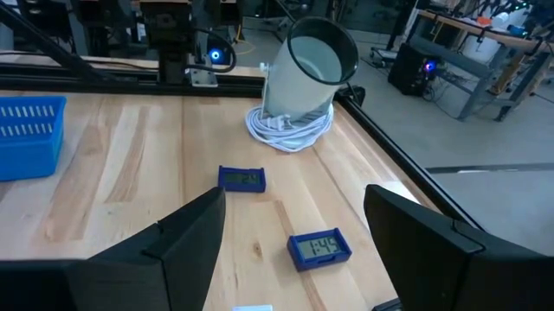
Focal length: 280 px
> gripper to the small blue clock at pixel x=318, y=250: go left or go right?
Right, that's it.
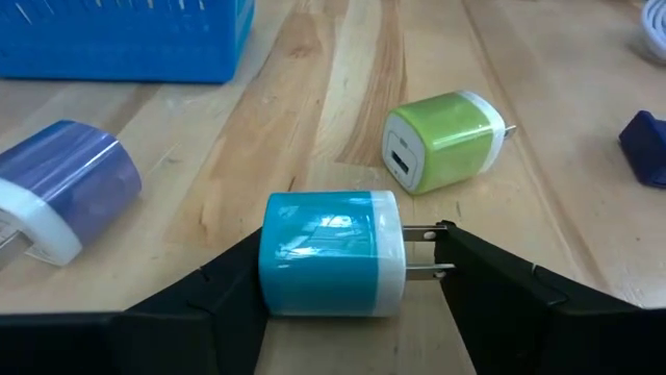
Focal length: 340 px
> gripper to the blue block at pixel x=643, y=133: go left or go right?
Right, that's it.
